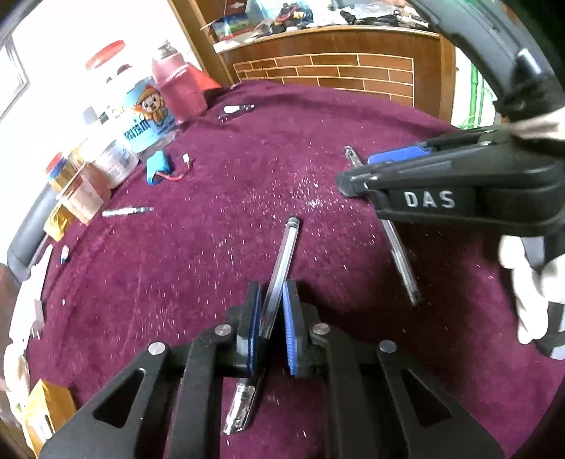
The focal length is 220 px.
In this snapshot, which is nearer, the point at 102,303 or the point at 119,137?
the point at 102,303

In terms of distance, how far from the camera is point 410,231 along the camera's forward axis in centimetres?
12.3

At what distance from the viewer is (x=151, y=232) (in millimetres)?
201

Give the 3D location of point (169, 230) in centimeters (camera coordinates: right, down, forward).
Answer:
(-9.8, -0.2, 19.3)

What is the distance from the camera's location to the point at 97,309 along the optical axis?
16.5cm

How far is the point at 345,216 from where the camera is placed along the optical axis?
0.145 metres

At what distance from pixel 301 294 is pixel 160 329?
0.106 meters

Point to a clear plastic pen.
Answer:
(284, 250)

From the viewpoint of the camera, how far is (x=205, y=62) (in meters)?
1.103

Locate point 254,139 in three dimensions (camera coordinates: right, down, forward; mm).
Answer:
(-20, -109, 240)

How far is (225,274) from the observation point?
147 millimetres

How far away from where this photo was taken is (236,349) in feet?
0.234

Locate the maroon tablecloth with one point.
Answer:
[212, 268]

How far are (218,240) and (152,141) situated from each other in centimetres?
25.8

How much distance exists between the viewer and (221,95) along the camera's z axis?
0.373 metres

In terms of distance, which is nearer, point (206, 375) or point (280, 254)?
point (206, 375)

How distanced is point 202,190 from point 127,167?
220mm

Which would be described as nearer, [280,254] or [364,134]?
[280,254]

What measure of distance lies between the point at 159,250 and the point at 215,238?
0.062 metres
